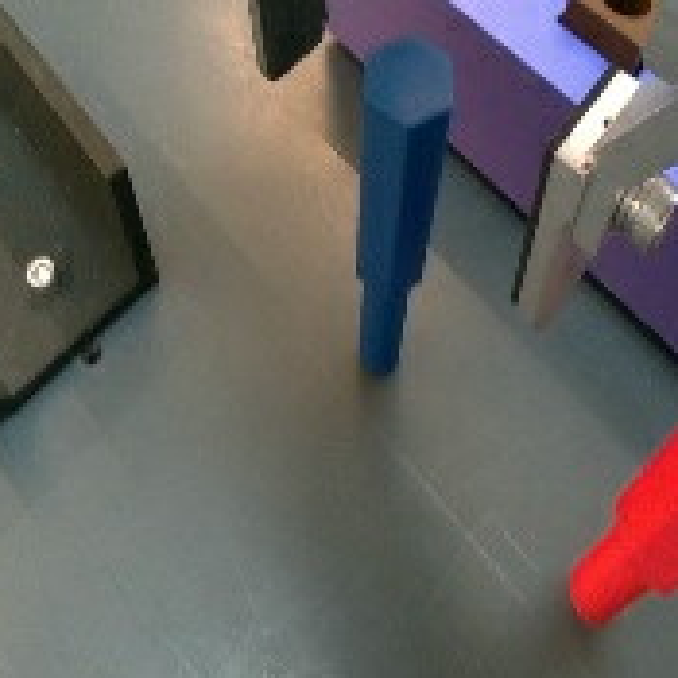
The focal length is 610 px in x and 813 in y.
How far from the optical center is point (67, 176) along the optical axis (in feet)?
0.748

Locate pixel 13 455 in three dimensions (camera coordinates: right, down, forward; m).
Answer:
(-0.106, 0.028, 0.205)

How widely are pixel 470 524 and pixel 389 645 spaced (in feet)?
0.126

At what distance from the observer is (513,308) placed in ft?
0.751

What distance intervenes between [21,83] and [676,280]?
0.237m

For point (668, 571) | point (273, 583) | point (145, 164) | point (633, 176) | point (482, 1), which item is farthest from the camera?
point (145, 164)

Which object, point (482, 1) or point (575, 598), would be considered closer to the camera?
point (575, 598)

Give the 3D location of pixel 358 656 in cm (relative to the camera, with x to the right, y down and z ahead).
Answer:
(0.6, 7.0, 18.3)

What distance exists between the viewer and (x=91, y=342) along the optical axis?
22.0 centimetres

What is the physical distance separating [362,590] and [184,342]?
0.091m

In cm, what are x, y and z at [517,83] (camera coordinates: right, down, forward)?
(6.5, -7.0, 21.1)

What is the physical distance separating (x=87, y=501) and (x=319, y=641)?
8.1cm

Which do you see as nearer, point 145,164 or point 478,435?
point 478,435

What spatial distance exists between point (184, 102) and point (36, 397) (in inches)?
4.46

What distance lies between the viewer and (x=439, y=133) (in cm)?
13.7

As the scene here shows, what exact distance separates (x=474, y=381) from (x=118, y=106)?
0.177 metres

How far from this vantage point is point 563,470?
205 millimetres

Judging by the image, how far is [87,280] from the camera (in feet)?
0.736

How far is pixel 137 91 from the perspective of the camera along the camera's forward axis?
269mm

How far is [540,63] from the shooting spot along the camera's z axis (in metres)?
0.204

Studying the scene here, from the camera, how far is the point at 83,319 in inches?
8.57

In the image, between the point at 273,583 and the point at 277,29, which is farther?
the point at 273,583

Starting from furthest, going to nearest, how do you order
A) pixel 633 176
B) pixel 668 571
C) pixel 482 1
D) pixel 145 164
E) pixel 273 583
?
pixel 145 164
pixel 482 1
pixel 273 583
pixel 668 571
pixel 633 176
